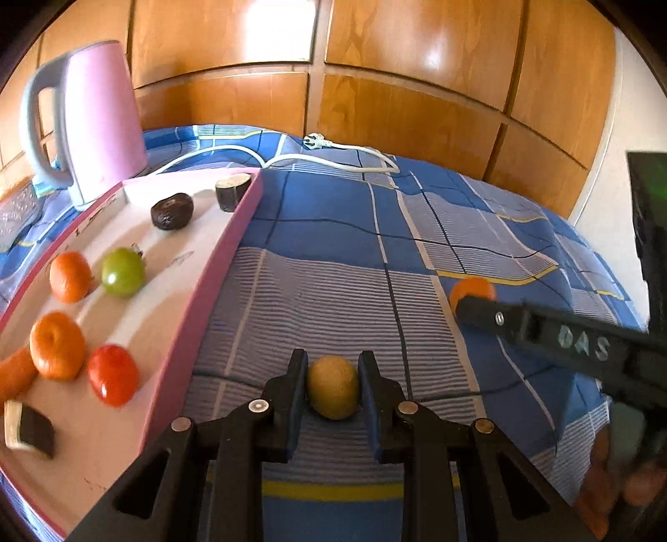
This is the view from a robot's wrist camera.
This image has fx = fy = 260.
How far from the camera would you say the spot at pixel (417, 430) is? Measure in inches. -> Roughly 2.6 inches from the viewpoint.
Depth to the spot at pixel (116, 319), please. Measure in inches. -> Looks like 4.7 inches.
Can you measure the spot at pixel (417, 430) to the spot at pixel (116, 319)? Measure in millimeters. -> Approximately 173 millimeters.
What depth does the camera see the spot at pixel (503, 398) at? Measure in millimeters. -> I'd estimate 120 millimeters.
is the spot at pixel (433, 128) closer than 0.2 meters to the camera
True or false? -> false
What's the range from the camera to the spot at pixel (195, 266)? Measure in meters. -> Roughly 0.161 meters.
